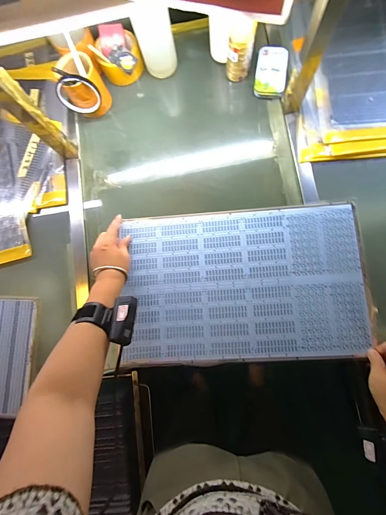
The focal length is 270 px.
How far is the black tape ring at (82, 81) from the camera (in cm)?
56.0
